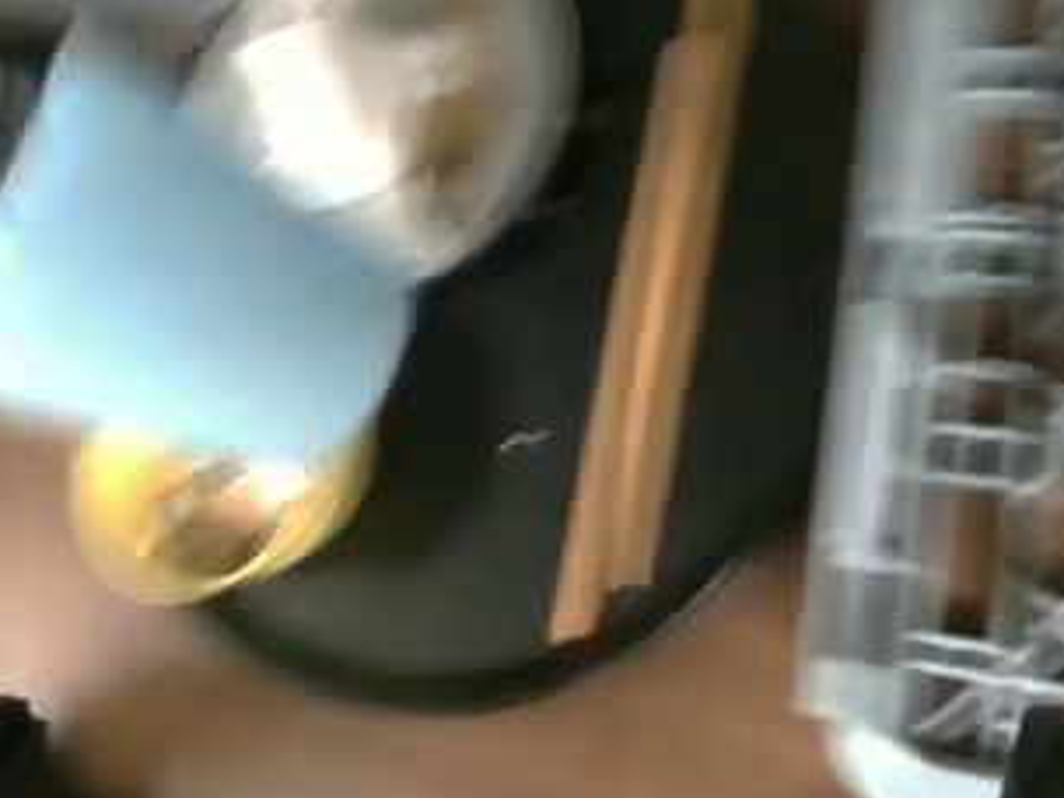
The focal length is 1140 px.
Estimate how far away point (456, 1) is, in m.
0.478
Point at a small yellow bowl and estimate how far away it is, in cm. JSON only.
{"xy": [197, 523], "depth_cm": 47.9}
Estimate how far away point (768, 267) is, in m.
0.423
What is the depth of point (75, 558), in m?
0.531
